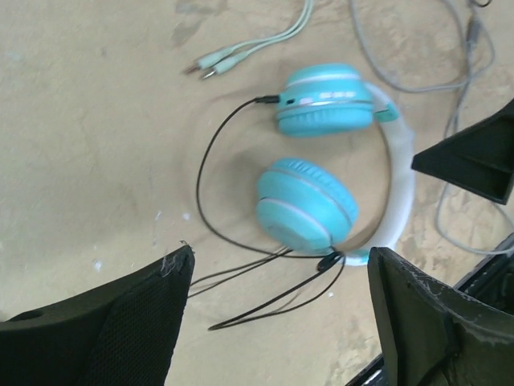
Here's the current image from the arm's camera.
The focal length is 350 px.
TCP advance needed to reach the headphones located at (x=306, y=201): 3.6 inches
